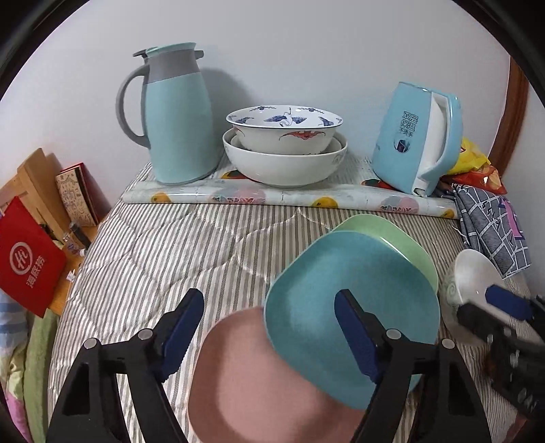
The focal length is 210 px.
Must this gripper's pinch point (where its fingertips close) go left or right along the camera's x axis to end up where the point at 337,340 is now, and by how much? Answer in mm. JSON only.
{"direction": "right", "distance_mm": 55}

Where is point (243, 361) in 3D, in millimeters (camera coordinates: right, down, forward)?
(-23, 110, 160)

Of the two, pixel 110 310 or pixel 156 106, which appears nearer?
pixel 110 310

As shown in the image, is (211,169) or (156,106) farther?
(211,169)

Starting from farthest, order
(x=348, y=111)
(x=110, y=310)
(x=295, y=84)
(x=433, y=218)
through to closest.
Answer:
1. (x=348, y=111)
2. (x=295, y=84)
3. (x=433, y=218)
4. (x=110, y=310)

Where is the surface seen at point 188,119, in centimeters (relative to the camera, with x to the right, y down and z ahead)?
(-12.3, -18.0, 26.6)

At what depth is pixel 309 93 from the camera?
0.334 m

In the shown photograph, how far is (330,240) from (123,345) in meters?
0.177

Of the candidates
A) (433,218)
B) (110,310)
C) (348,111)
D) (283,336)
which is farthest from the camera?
(348,111)

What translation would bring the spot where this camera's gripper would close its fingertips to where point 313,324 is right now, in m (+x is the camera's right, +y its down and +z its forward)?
(0.035, 0.036, 0.025)

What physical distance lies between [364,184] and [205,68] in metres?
0.378

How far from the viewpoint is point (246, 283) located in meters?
0.221

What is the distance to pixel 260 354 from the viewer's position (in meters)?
0.162

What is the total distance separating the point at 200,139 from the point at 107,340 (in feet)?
1.040

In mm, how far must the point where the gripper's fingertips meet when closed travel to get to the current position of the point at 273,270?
101

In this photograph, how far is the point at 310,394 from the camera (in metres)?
0.139

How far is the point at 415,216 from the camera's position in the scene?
0.960 feet

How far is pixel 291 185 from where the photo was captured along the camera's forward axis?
282 millimetres

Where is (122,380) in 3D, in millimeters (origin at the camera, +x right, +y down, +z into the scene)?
(-154, 149, 137)

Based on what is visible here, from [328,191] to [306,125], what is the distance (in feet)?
0.509

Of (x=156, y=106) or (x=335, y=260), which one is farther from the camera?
(x=156, y=106)

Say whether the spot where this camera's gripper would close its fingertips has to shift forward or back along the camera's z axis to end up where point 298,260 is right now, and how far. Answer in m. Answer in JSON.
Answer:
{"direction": "forward", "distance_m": 0.044}

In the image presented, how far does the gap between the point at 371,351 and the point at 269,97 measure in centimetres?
42.3

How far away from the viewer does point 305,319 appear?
6.24 inches

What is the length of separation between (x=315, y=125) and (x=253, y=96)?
0.136m

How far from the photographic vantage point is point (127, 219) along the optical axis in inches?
11.16

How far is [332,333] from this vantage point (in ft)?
0.495
